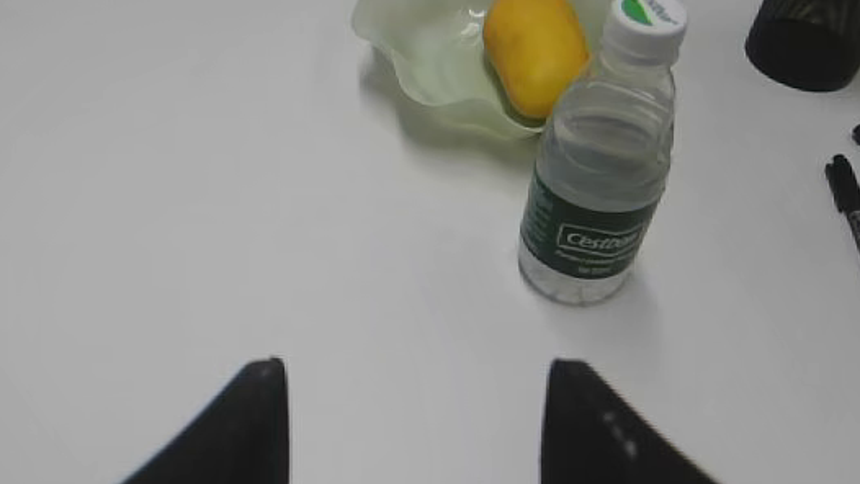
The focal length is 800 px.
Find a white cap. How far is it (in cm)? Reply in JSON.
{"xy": [645, 28], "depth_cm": 31.6}
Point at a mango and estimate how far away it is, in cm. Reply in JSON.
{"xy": [535, 44], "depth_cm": 50.5}
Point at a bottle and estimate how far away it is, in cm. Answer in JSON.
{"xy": [604, 157], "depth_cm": 35.5}
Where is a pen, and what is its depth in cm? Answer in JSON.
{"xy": [841, 175], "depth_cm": 49.8}
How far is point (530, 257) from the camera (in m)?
0.420
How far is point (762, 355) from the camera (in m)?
0.416
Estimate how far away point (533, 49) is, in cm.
50.3
